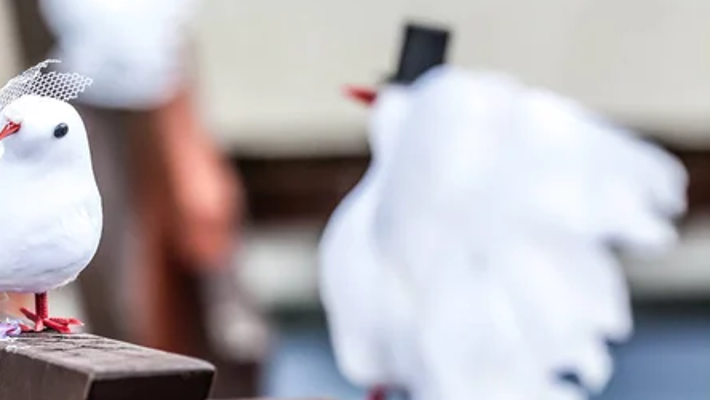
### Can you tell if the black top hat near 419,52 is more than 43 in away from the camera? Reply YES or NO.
NO

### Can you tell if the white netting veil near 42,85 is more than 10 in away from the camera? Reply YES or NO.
YES

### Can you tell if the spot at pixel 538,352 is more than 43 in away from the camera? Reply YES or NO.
NO

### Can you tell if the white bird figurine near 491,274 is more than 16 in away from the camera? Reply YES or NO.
YES

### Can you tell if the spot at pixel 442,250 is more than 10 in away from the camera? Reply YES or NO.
YES

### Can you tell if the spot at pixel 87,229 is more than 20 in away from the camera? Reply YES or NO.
YES

